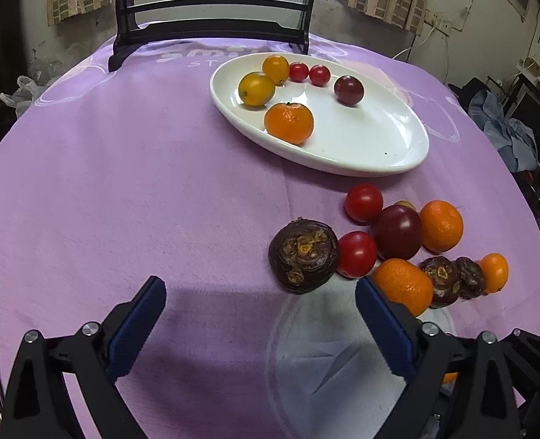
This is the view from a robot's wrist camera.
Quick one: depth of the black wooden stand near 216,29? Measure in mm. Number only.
331
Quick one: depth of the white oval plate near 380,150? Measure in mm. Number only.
232
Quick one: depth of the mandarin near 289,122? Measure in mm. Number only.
189
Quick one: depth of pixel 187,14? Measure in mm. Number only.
694
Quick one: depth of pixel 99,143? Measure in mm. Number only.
188
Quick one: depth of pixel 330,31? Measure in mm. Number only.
797
